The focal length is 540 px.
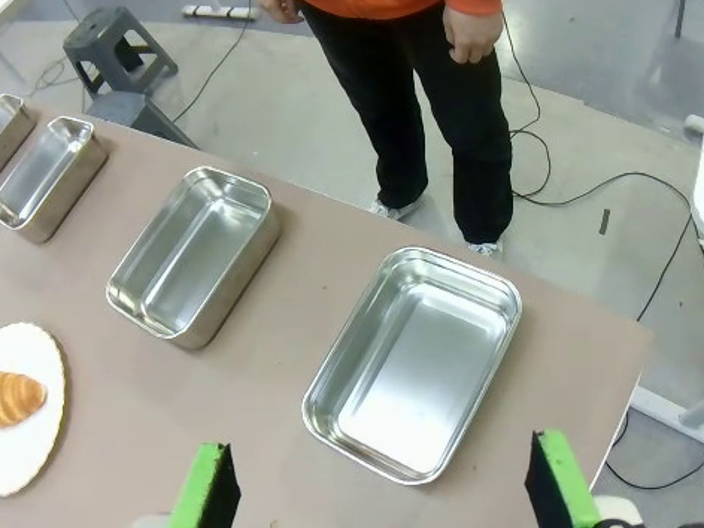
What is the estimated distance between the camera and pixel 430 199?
5.324 ft

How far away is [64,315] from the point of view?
1.968ft

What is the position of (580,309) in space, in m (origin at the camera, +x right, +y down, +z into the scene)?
(0.207, 0.039, 0.456)

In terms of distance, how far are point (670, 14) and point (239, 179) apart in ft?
6.989

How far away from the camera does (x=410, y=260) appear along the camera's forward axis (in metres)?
0.468

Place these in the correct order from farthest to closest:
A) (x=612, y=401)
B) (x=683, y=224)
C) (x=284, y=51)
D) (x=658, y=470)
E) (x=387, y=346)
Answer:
1. (x=284, y=51)
2. (x=683, y=224)
3. (x=658, y=470)
4. (x=387, y=346)
5. (x=612, y=401)

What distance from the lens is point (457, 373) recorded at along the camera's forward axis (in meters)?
0.457

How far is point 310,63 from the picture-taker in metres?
2.092

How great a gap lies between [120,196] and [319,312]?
1.134 feet

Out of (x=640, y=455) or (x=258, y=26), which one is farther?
(x=258, y=26)

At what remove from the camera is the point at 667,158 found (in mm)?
1498

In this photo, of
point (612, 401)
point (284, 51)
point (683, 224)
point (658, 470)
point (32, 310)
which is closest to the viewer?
point (612, 401)

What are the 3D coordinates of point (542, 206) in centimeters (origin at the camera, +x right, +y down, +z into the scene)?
(56.3, -17.6, 152.6)

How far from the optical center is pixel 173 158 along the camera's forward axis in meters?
0.675

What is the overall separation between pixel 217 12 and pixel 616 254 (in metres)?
2.082

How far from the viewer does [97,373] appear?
1.793ft

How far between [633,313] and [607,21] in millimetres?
1259

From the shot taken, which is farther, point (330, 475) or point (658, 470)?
point (658, 470)

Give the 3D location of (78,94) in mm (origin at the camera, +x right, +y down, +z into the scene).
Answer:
(-1374, -875, 2390)

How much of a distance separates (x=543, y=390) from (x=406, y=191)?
3.680 ft

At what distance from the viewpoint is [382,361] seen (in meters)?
0.479

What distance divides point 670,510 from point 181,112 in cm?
223.2

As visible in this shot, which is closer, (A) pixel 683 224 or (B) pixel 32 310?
(B) pixel 32 310
